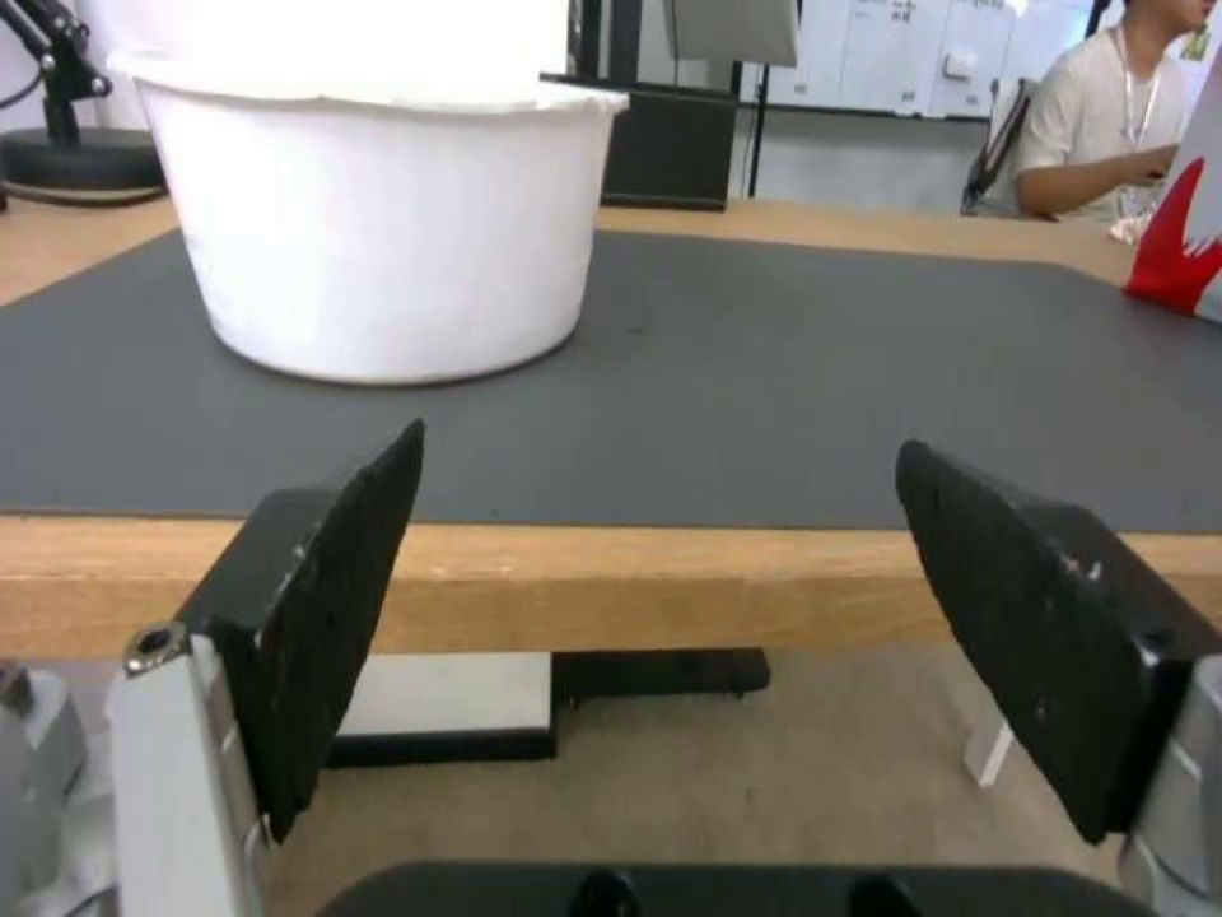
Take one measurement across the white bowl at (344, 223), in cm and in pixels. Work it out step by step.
True size: about 18.3 cm
Opposite edges: (177, 210), (591, 243)
Apparent size = sqrt((591 - 177)^2 + (243 - 210)^2) = 415 px
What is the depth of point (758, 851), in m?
1.004
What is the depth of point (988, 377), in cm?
35.7
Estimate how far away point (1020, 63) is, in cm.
282.2
